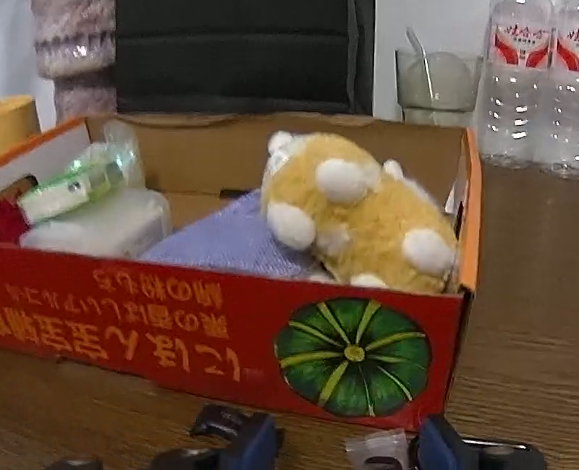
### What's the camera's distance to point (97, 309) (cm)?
22.5 centimeters

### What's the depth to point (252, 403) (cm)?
22.6 centimeters

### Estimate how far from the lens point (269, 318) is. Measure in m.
0.198 meters

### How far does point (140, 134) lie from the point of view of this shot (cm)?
44.7 centimeters

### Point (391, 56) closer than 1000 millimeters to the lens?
yes

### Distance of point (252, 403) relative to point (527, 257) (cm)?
22.3 centimeters

